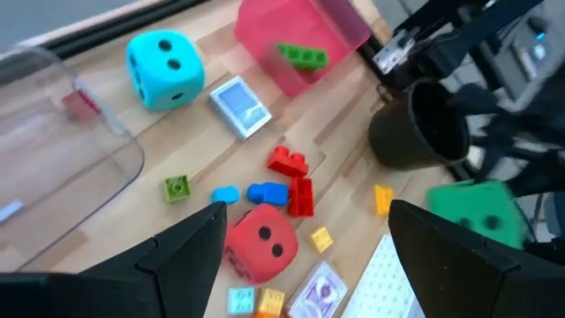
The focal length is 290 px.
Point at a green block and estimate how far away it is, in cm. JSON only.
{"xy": [177, 186], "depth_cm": 39.0}
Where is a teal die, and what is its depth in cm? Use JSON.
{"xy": [165, 66], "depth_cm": 36.2}
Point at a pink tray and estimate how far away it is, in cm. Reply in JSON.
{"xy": [322, 25], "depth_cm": 65.3}
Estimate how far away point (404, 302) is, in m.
0.531
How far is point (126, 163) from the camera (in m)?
0.383
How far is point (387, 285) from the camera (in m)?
0.524
